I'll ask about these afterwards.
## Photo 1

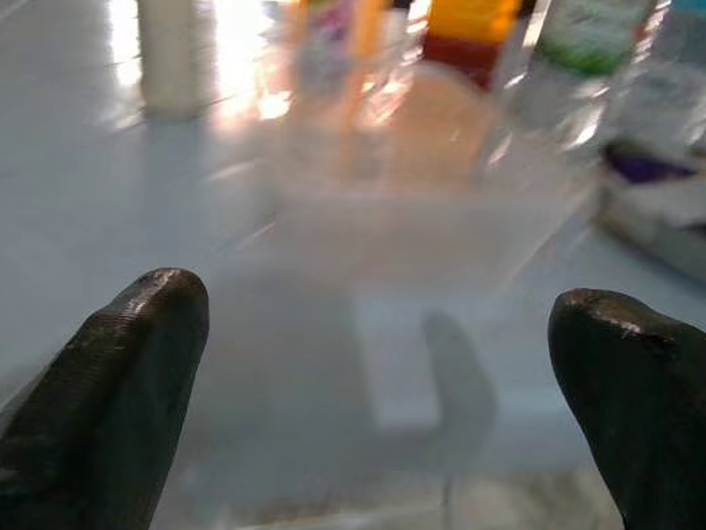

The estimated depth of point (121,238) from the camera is 8.1in.
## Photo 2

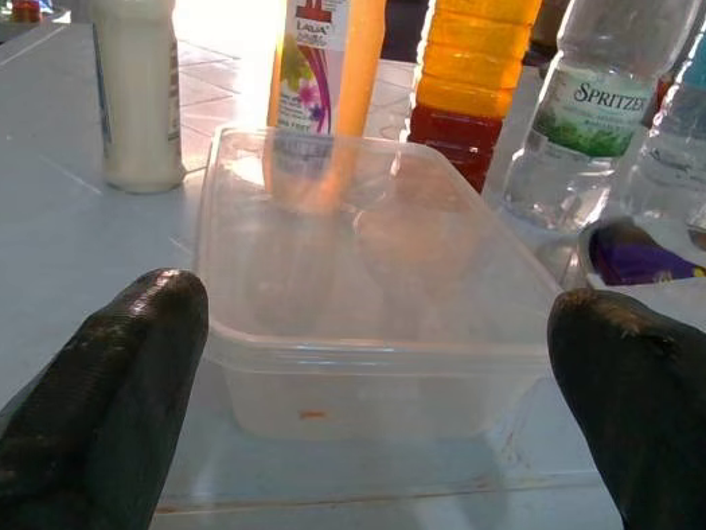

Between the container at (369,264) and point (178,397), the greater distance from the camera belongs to the container at (369,264).
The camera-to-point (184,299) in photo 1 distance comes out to 3.5in.
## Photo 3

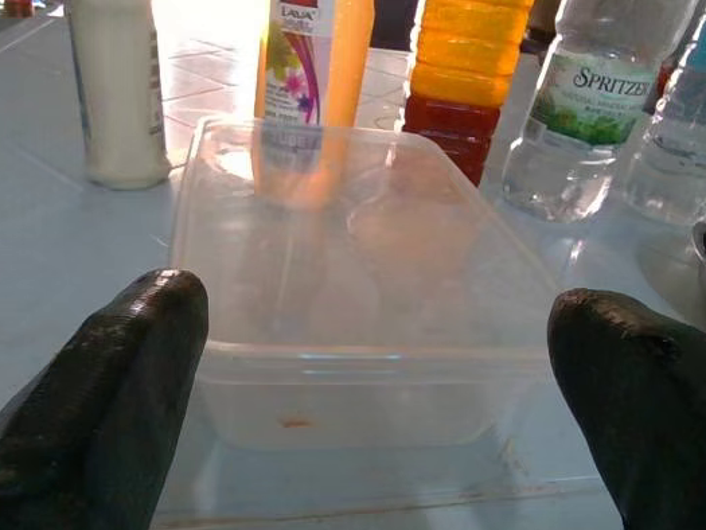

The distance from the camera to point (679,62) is 13.8in.
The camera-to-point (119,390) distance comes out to 2.5in.
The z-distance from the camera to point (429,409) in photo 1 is 6.3in.
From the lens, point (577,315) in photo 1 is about 3.7in away.
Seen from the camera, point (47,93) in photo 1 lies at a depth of 13.0in.
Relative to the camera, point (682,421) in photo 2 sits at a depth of 2.6in.
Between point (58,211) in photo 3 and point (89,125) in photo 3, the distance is 1.8in.
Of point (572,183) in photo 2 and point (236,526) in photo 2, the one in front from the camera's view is point (236,526) in photo 2.
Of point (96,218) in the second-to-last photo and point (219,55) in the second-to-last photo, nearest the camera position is point (96,218) in the second-to-last photo.
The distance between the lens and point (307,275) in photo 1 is 7.9in.
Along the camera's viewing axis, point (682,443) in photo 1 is 2.6in out.
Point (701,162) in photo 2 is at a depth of 14.2in.
